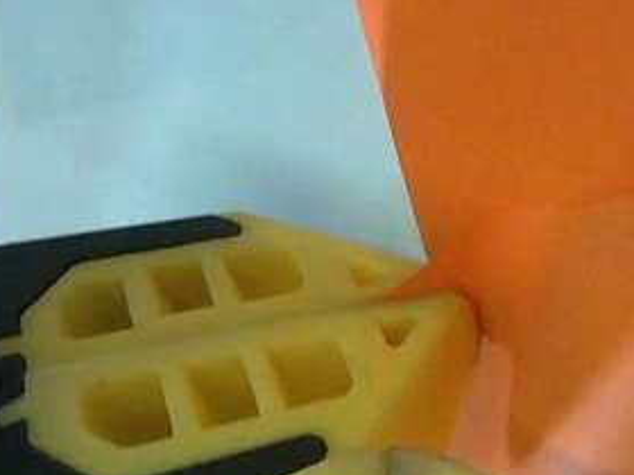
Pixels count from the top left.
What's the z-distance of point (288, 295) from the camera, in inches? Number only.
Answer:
5.1
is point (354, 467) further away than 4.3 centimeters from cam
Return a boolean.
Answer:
True
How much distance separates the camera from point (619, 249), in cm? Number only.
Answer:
11.1
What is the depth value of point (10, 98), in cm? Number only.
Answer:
29.2
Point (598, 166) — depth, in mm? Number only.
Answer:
111
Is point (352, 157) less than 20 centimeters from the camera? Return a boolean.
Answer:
True
